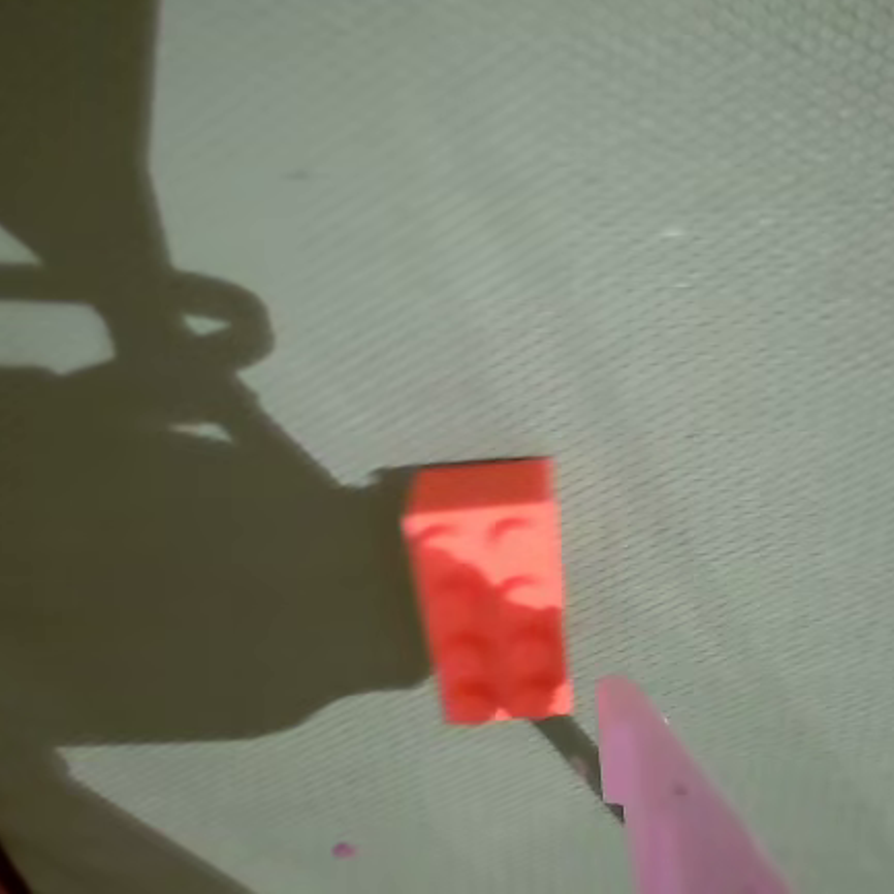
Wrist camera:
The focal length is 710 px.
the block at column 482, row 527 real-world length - 32 millimeters
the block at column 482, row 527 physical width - 16 millimeters
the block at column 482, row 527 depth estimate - 76 millimeters
